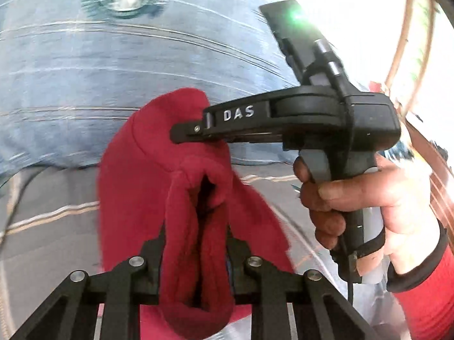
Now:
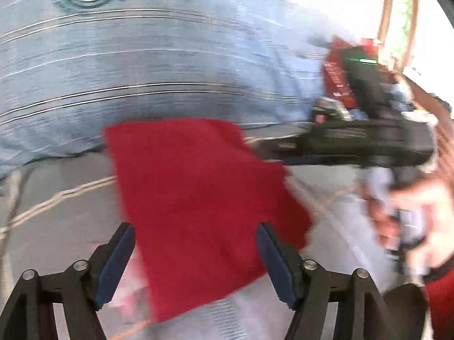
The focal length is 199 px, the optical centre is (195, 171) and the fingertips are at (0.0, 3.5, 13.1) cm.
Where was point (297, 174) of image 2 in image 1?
[292, 218]
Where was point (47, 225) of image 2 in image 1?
[47, 238]
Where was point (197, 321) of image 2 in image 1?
out of view
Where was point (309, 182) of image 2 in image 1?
[302, 225]
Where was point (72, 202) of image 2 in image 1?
[75, 219]
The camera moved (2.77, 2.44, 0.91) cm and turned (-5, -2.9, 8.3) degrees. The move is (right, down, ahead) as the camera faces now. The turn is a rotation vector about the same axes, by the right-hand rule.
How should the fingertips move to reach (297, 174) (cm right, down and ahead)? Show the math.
In image 1: (292, 218)
Lens distortion: too large to triangulate
Depth ≈ 31.5 cm
Right of the camera ≈ 17.8 cm
Down from the camera ≈ 0.5 cm
Offset = (right, down, depth) − fingertips = (17.8, 0.5, 31.5) − (0.0, 3.5, 13.1) = (17.8, -3.0, 18.4) cm
Between the fingers? no
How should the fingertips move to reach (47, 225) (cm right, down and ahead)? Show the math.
In image 1: (47, 238)
Lens distortion: too large to triangulate
Depth ≈ 20.0 cm
Right of the camera ≈ -19.5 cm
Down from the camera ≈ 7.0 cm
Offset = (right, down, depth) − fingertips = (-19.5, 7.0, 20.0) − (0.0, 3.5, 13.1) = (-19.5, 3.5, 6.9) cm
Between the fingers? no
